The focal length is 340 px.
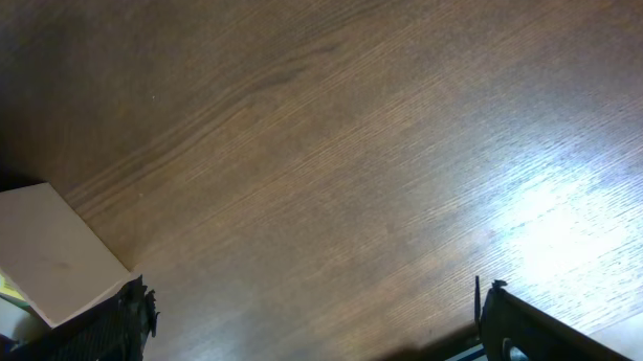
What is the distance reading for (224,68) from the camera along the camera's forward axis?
1.071 ft

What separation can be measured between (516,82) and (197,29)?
0.302 meters

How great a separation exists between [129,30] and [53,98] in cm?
11.0

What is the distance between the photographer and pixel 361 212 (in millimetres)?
344

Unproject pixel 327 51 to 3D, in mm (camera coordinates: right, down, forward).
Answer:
(5, -120, 317)

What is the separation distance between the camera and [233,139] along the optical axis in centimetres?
33.8

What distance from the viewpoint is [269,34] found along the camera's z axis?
318mm

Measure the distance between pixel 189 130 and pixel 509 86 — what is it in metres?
0.309

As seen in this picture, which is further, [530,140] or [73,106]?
[73,106]

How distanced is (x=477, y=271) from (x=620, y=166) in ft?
0.533

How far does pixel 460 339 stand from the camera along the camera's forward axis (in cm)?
36.2

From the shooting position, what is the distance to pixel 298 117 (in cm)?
33.0

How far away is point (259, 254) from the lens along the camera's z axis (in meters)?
0.360

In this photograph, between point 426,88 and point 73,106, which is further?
point 73,106

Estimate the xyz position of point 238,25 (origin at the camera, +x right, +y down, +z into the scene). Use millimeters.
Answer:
(-79, -146, 318)

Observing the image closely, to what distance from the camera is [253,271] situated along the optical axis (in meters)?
0.364

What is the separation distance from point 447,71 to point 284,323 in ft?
1.012

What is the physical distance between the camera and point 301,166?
339mm

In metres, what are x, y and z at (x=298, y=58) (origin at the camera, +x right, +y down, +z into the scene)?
(-0.021, -0.116, 0.320)

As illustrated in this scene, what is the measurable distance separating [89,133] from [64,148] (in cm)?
3.4
